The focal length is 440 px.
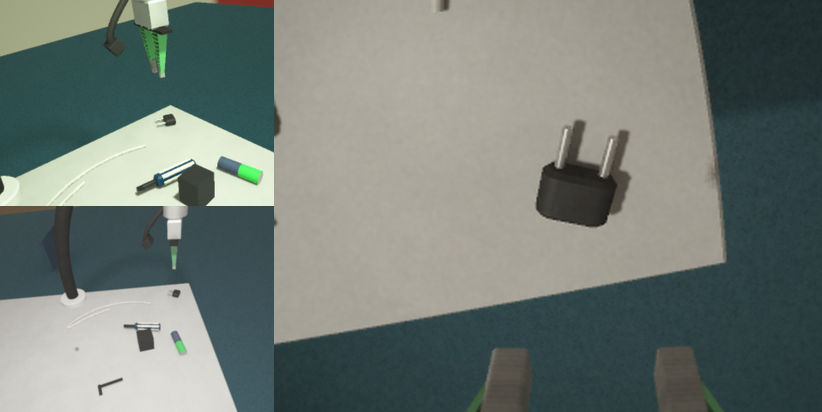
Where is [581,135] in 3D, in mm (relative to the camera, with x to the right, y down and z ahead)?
(14, -31, 189)

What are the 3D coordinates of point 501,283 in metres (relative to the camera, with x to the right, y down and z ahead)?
(-0.025, 0.041, 0.230)

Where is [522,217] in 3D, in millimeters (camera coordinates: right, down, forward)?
(-12, 5, 211)

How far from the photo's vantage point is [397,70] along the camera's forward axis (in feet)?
0.60

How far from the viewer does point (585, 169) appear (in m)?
0.19

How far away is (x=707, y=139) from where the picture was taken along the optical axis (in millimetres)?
184

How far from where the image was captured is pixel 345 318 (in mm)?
255

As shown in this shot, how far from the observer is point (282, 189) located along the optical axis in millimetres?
214

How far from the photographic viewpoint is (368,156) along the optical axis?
0.20 m

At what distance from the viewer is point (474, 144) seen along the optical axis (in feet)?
0.64

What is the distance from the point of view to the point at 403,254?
227 millimetres

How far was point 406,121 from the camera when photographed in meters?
0.19
